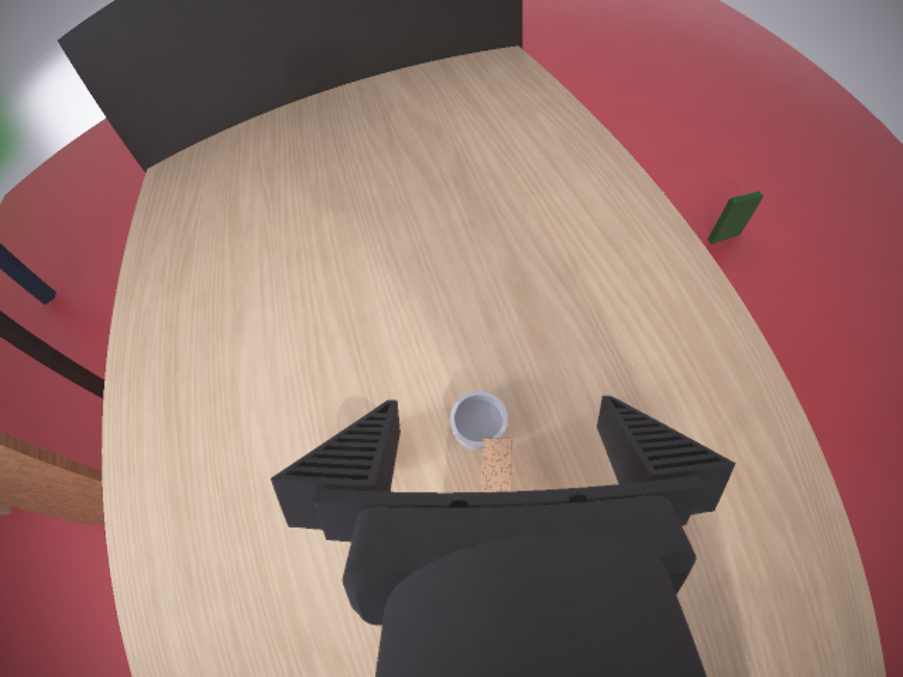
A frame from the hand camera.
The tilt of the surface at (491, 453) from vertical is 90 deg.
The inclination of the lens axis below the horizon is 62 deg.
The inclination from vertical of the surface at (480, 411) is 90 deg.
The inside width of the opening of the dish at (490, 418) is 2 inches.
